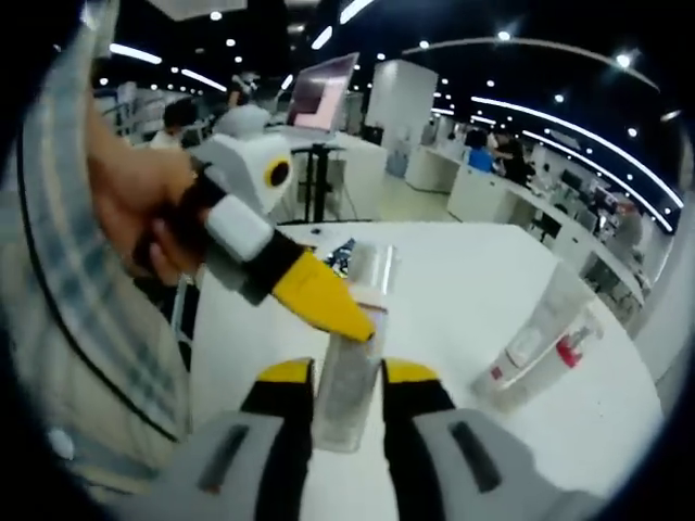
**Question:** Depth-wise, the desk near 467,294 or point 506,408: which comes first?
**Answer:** point 506,408

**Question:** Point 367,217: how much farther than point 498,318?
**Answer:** 188.5 cm

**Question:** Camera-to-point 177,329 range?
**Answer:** 43.7 cm

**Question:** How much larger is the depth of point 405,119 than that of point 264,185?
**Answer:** 364.0 cm

